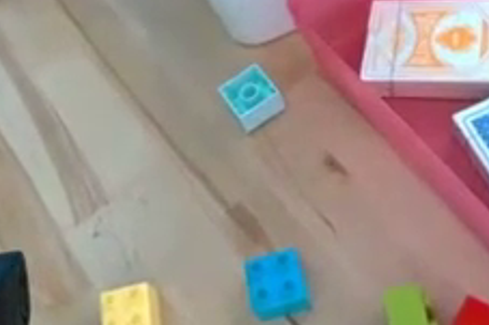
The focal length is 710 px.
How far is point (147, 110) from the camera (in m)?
0.522
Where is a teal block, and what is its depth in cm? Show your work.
Pixel: (253, 100)
Edges: (236, 73), (268, 122)
Span in pixels = sqrt((268 - 236)^2 + (122 - 73)^2) = 59 px
Actual span: about 4.1 cm
Depth = focal length * actual span / span in pixels = 710 * 4.1 / 59 = 49.3 cm
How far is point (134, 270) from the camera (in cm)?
46.1
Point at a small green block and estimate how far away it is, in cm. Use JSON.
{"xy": [408, 317], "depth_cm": 36.2}
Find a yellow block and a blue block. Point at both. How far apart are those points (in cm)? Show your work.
Yellow block: at (132, 315), depth: about 42.4 cm
Blue block: at (278, 283), depth: about 40.5 cm
Difference in the image plane: about 8.9 cm
Depth difference = 42.4 - 40.5 = 1.9 cm
Distance = sqrt(difference in the image plane^2 + depth difference^2) = sqrt(8.9^2 + 1.9^2) = 9.1 cm
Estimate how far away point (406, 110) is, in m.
0.454
